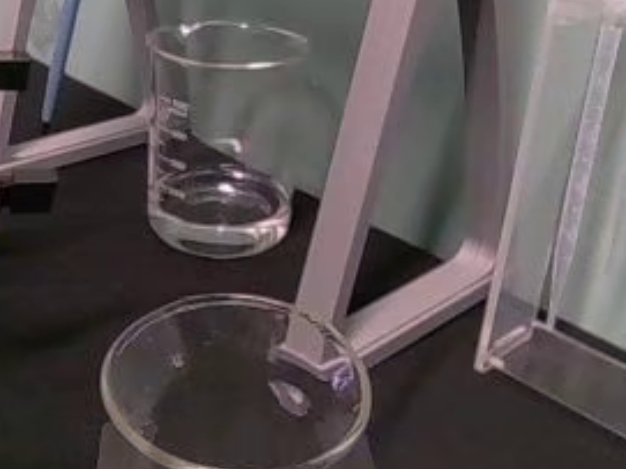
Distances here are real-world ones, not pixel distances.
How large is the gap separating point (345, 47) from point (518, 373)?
0.726 ft

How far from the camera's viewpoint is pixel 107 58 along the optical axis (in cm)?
72.6

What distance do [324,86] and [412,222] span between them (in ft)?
0.334

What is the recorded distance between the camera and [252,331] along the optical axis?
17.8cm

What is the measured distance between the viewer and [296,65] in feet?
1.593

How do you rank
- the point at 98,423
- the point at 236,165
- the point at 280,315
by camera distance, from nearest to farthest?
the point at 280,315 → the point at 98,423 → the point at 236,165

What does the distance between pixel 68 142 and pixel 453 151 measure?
0.870 ft

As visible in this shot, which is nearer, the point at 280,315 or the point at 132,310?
the point at 280,315

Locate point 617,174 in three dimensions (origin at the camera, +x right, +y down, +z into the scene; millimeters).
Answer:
(141, -29, 446)

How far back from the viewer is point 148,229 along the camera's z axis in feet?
1.773

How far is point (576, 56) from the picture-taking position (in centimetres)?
39.3

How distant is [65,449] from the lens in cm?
36.9

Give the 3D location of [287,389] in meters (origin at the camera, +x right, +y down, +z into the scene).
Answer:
(-0.005, 0.030, 0.179)

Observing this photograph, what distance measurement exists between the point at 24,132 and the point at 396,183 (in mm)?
273

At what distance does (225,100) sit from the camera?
481mm

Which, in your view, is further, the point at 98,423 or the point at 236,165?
the point at 236,165

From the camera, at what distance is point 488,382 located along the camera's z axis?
44.5 cm

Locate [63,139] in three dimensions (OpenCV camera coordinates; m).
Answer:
(-0.174, -0.066, 0.618)

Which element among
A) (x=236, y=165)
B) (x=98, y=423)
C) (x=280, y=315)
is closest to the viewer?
(x=280, y=315)

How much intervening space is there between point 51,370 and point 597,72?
0.889 ft

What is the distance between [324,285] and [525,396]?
0.109m

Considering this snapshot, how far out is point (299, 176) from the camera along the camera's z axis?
61.5cm
